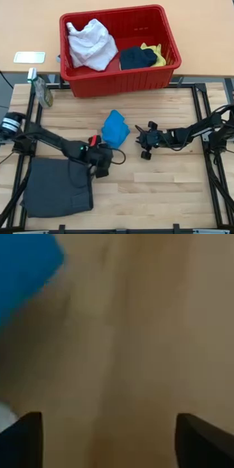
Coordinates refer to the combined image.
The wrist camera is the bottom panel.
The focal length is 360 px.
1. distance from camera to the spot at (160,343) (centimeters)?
roughly 13.2cm
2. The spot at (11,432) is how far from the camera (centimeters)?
roughly 8.6cm
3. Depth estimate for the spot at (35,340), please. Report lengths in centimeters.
roughly 13.6cm
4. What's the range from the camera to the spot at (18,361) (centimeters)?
roughly 13.5cm
